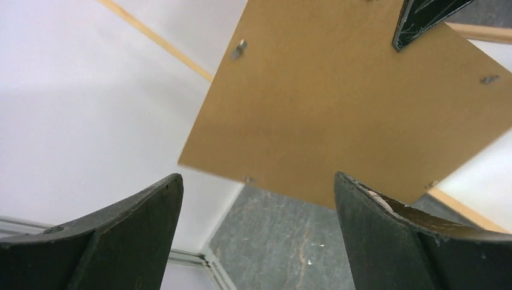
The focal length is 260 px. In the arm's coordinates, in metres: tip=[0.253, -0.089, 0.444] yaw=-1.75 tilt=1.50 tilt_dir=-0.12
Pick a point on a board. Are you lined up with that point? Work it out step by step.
Board: at (326, 104)
Spot straight below the gripper: (433, 268)
Error right in the picture: about -0.003 m
Error up in the picture: about 0.151 m
Picture right, in the arm's axes = (cos(yaw), sin(yaw)) = (cos(-1.75), sin(-1.75)) = (-0.178, -0.984)
Picture up, in the arm's axes = (-sin(yaw), cos(yaw)) = (0.984, -0.178)
Move = error right * picture right + error up * picture up = -0.003 * (-0.178, -0.984) + 0.151 * (0.984, -0.178) = (0.149, -0.024) m
Target = tip + move = (0.253, -0.089) + (0.149, -0.024) = (0.402, -0.113) m
Distance to move = sqrt(0.149^2 + (-0.024)^2) = 0.151 m
Lined up (within 0.02 m)? 0.151 >= 0.02, so no
